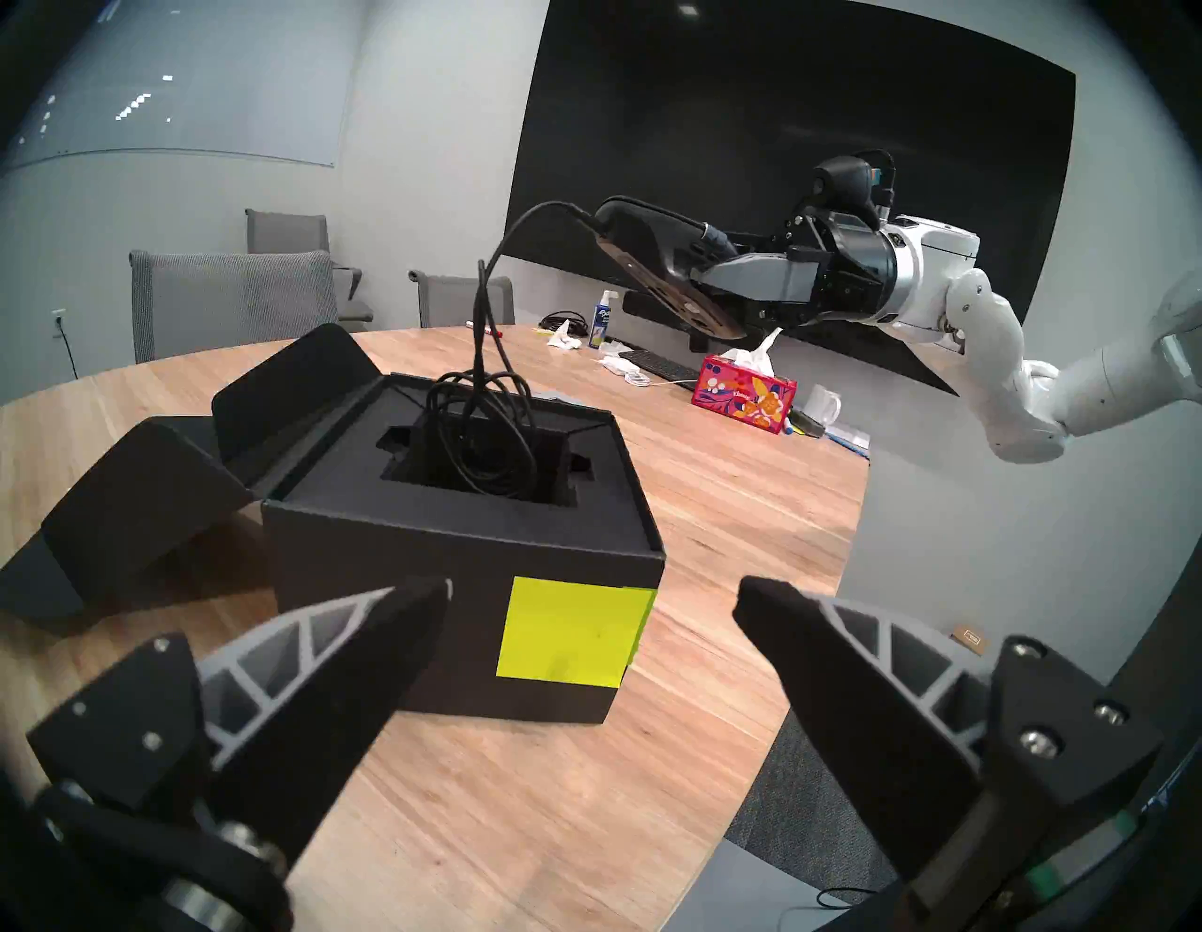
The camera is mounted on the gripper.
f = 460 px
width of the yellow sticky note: 7.8 cm
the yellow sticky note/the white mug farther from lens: the white mug
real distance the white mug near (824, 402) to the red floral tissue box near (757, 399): 29.2 cm
